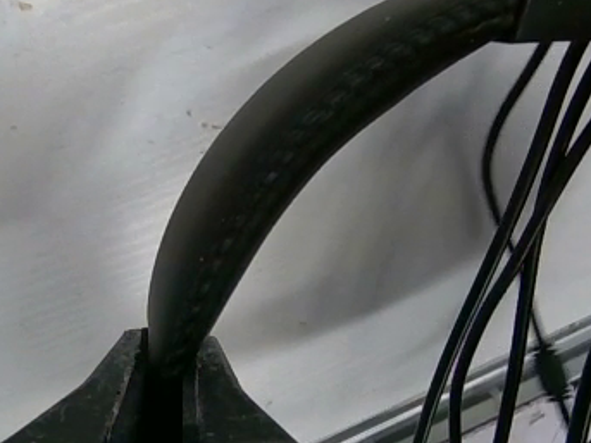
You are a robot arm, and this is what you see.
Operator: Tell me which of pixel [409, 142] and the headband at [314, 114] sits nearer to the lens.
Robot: The headband at [314, 114].
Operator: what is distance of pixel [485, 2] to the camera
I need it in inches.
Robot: Roughly 4.4 inches.
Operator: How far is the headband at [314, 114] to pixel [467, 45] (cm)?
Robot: Roughly 2.7 centimeters.
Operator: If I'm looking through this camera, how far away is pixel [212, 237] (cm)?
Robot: Roughly 10.6 centimeters.
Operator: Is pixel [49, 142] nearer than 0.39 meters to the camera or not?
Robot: Yes.
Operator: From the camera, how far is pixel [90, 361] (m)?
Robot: Roughly 0.204 meters.
